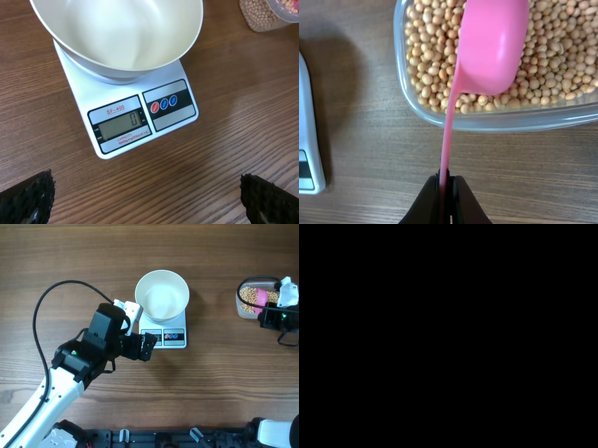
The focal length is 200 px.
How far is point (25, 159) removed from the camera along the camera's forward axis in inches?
9.02

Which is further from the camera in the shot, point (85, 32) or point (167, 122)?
point (167, 122)

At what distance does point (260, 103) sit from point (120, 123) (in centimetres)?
25.1

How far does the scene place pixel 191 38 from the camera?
0.206 metres

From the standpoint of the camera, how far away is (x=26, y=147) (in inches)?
9.11

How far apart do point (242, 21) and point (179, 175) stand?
303 mm

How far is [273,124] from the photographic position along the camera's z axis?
0.346 meters

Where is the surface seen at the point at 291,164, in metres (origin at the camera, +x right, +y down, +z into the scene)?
(0.245, 0.091, 0.342)

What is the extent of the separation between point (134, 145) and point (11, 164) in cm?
14.0

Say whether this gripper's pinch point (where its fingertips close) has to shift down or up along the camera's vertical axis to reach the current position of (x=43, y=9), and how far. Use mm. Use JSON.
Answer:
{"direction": "up", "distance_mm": 125}

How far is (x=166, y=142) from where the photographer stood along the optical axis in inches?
11.13

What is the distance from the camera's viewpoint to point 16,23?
0.254m

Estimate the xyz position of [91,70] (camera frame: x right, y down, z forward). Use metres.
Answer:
(-0.058, -0.041, 0.202)

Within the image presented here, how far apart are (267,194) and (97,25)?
0.240 meters

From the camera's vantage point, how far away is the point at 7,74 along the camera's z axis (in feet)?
0.787

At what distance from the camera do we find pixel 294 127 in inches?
14.19

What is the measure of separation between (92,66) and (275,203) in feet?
0.535

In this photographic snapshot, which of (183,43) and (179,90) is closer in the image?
(183,43)

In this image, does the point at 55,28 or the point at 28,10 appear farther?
the point at 28,10

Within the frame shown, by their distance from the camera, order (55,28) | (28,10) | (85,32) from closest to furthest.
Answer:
1. (55,28)
2. (85,32)
3. (28,10)

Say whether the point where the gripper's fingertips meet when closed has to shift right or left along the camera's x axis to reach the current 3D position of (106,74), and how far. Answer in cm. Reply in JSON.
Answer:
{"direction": "left", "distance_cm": 4.2}

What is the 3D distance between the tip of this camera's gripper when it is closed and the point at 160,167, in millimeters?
184

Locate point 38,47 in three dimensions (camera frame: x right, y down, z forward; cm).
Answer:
(-14.0, -8.2, 25.6)

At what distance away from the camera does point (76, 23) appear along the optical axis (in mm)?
232

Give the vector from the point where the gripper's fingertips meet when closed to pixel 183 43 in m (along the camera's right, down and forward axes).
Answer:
(0.036, -0.107, 0.119)

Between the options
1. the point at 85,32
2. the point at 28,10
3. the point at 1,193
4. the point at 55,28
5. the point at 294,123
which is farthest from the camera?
the point at 294,123

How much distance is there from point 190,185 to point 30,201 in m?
0.238
